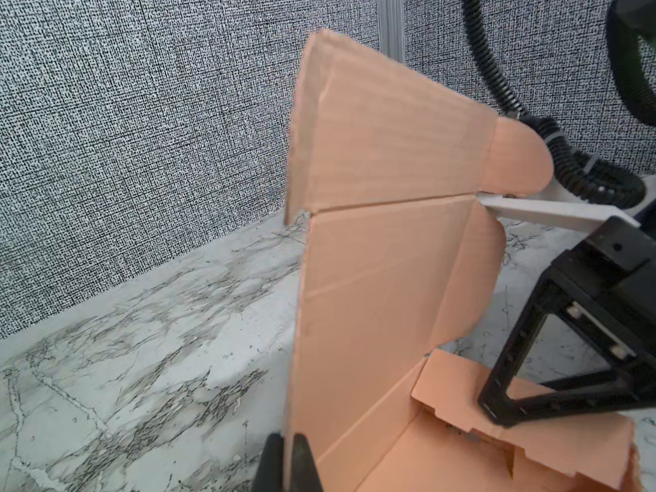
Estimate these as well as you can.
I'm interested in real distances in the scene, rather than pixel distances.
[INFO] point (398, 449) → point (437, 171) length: 0.159 meters
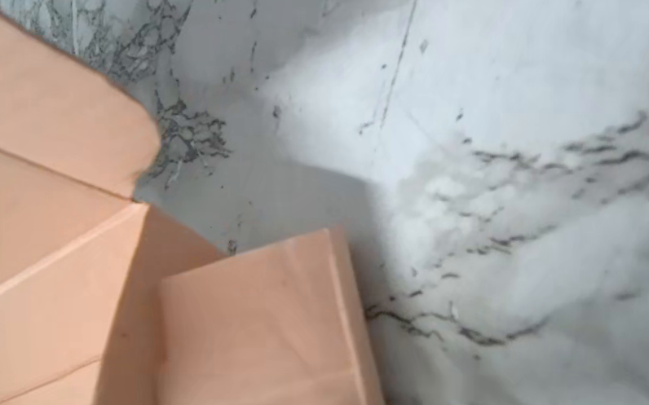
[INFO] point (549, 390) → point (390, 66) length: 0.068 meters
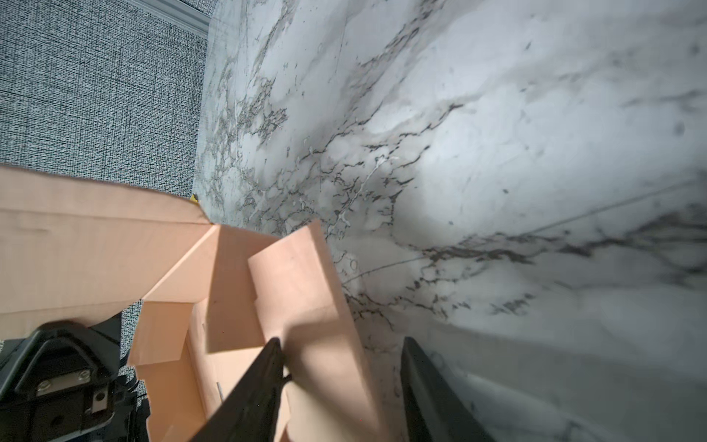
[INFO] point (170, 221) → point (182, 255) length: 0.038 meters
